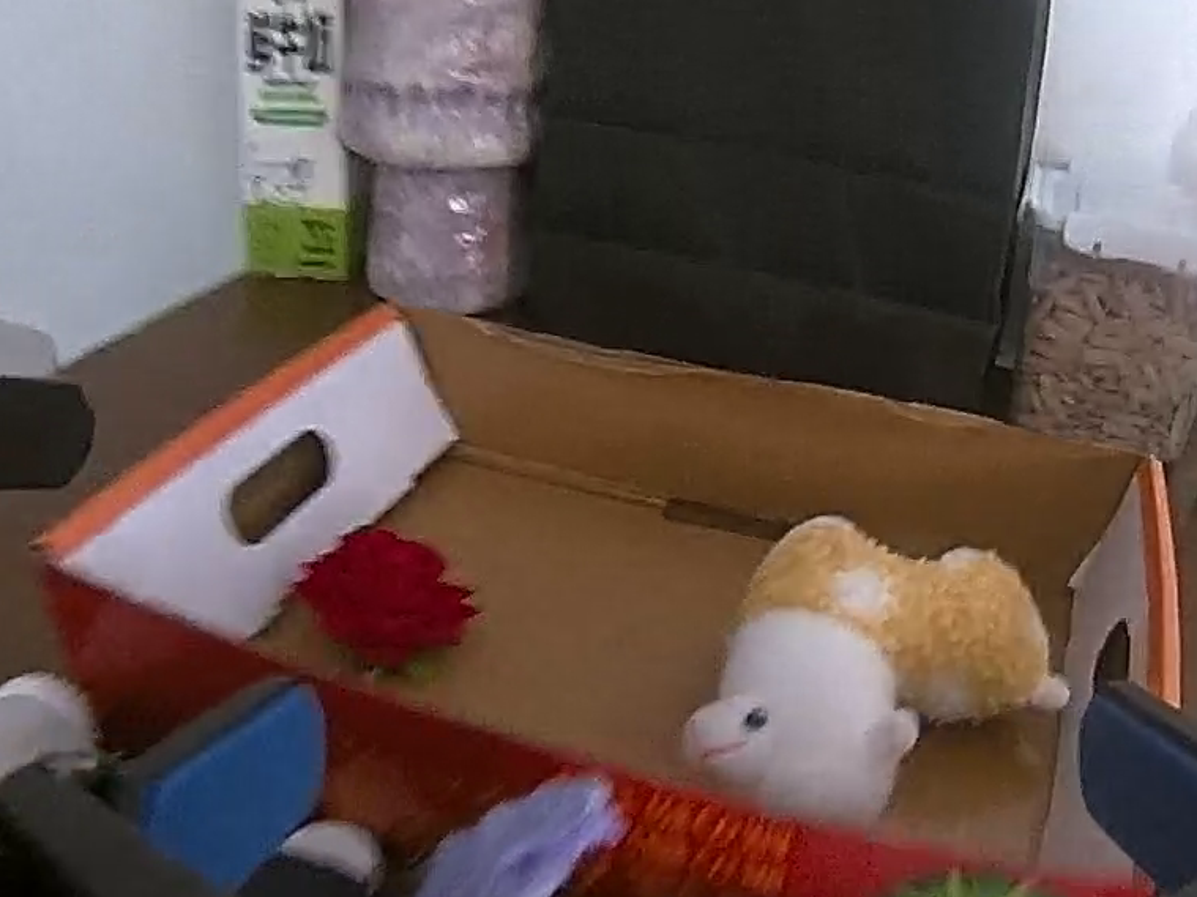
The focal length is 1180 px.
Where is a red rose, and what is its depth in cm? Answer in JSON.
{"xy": [385, 598], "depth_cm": 39.3}
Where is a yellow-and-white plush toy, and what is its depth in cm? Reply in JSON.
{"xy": [883, 645], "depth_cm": 35.9}
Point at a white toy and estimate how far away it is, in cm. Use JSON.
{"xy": [8, 716], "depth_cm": 30.2}
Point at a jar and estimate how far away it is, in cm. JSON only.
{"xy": [1106, 357], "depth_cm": 56.9}
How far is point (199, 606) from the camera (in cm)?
37.5
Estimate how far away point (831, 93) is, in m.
0.565
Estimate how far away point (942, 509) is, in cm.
47.0
